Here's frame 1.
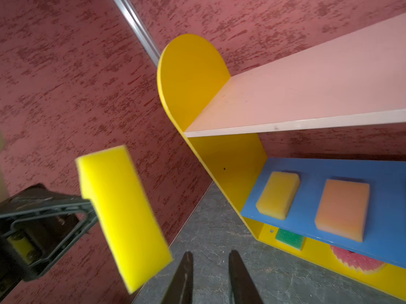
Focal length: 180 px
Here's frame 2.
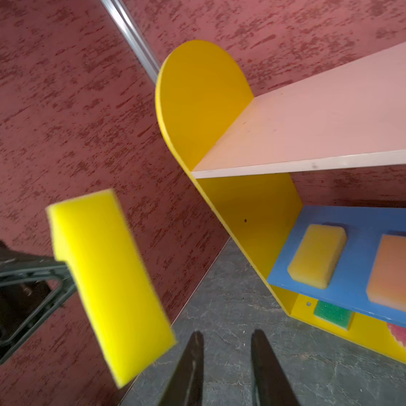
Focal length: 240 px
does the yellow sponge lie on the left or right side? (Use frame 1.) left
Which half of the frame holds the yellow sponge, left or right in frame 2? left
